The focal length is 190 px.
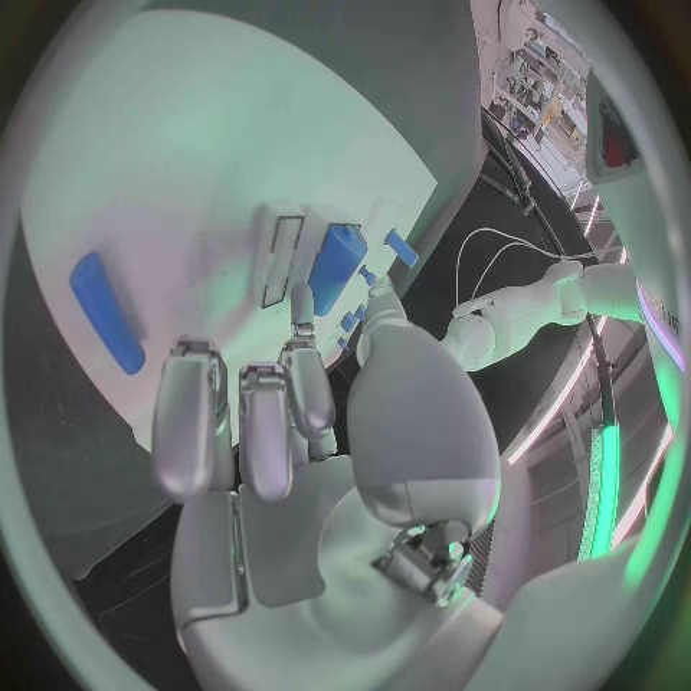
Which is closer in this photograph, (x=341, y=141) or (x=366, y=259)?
(x=341, y=141)

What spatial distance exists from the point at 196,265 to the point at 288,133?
0.225 ft

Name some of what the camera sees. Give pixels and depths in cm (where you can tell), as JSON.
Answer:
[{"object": "blue bar", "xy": [108, 308]}, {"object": "blue block", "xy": [334, 265], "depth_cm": 12.5}]

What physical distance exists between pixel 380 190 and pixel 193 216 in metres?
0.153

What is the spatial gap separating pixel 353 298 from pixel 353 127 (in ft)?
0.632

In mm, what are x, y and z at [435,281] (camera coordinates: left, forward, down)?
(-364, 667, -191)

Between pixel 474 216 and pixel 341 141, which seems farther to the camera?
pixel 474 216

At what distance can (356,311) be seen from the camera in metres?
0.321

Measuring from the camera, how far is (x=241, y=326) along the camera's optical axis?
0.447 ft

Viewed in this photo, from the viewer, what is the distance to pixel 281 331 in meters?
0.190

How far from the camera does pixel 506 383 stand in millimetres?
769

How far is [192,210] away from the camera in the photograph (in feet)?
0.202

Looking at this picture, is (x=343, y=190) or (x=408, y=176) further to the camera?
(x=408, y=176)

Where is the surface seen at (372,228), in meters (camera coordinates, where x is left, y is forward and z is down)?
(-0.035, 0.187, -0.097)

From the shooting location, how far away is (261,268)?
10.8 cm

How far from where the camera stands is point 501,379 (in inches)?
30.62

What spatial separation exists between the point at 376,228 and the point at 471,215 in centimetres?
60.5

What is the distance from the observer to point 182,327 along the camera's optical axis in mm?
91
